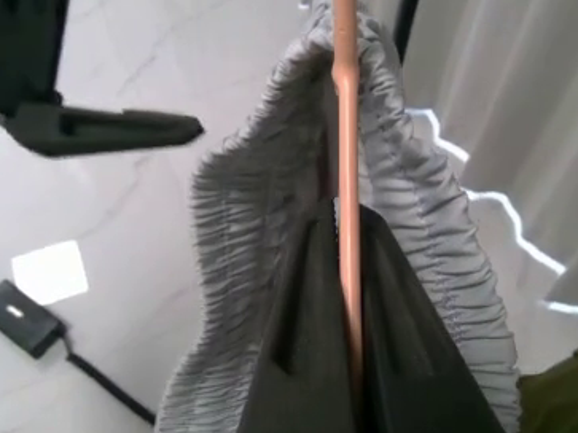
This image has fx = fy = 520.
What is the distance between the camera and point column 82, row 29?
Answer: roughly 1.91m
What is the depth value of point column 142, row 344?
Answer: roughly 1.20m
Quick one: depth of point column 16, row 344?
Answer: roughly 1.16m
Can you tell how far point column 150, row 253 is from the camera?
Answer: roughly 1.35m
Tell me: point column 15, row 230 or point column 101, row 381, which is nearer the camera?
Answer: point column 101, row 381
Check whether the distance from the camera to point column 449, row 112 exceeds 3m.
Answer: nope
Between point column 82, row 29 and point column 142, row 344, what's the distance?
Answer: roughly 1.30m
How far is it from point column 101, row 381 over to point column 449, row 112?
Answer: roughly 1.20m
